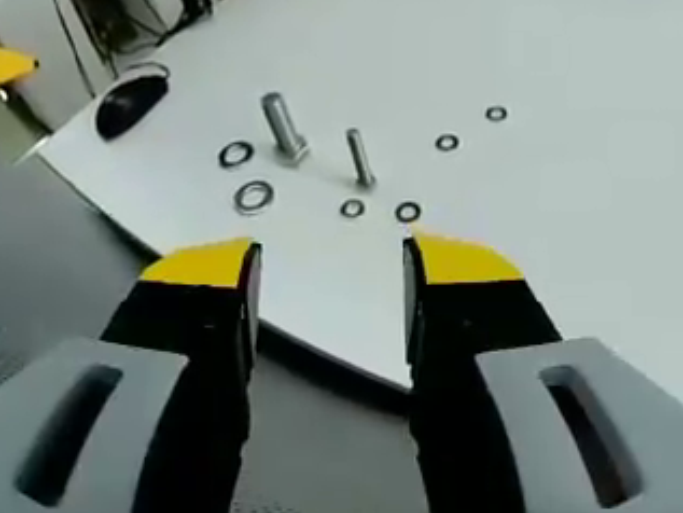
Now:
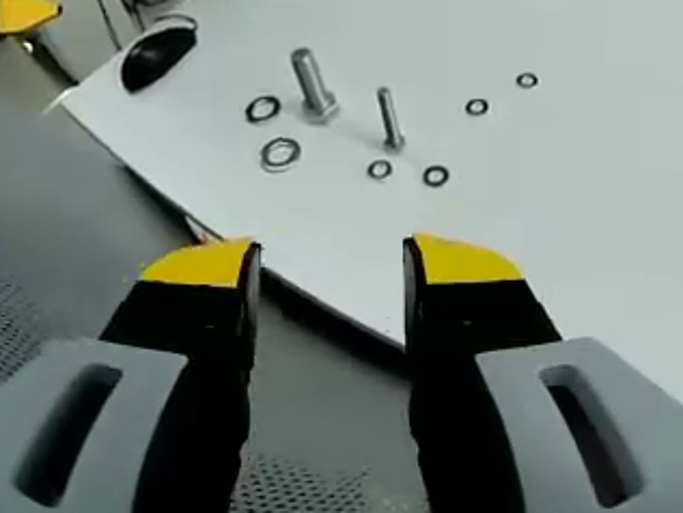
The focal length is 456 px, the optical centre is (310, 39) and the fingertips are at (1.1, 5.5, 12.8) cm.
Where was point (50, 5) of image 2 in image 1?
[26, 60]
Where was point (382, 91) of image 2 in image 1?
[351, 132]
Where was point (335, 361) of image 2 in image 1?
[320, 400]
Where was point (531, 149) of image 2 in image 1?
[503, 180]
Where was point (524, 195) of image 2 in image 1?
[499, 224]
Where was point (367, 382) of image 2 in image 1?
[353, 419]
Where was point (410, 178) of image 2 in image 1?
[382, 216]
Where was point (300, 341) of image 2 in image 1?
[285, 382]
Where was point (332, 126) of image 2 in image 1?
[304, 168]
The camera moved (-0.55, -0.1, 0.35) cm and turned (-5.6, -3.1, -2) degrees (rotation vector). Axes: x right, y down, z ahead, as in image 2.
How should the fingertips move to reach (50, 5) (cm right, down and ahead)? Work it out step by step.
Match in image 1: (26, 60)
Lens distortion: too large to triangulate
Depth by eye ≈ 27.8 cm
Right of the camera ≈ -18.0 cm
Down from the camera ≈ -2.4 cm
From the fingertips = (right, down, depth) - fingertips = (-18.0, -2.4, 27.8) - (1.1, 5.5, 12.8) = (-19.1, -7.9, 15.0) cm
Between the fingers? no
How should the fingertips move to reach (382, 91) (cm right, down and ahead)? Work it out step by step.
Match in image 1: (351, 132)
Lens distortion: small
With the camera's turn undone = (351, 132) rotated by (5.6, 3.1, 2) degrees = (373, 89)
Shift in x = 373 - 382 = -9 px, too small to triangulate
Depth by eye ≈ 31.3 cm
Right of the camera = (x - centre x) × depth / focal length = (382 - 310) × 31.3 / 456 = 4.9 cm
Down from the camera = (y - centre y) × depth / focal length = (91 - 39) × 31.3 / 456 = 3.6 cm
From the fingertips = (right, down, depth) - fingertips = (4.9, 3.6, 31.3) - (1.1, 5.5, 12.8) = (3.8, -1.9, 18.5) cm
Between the fingers? no
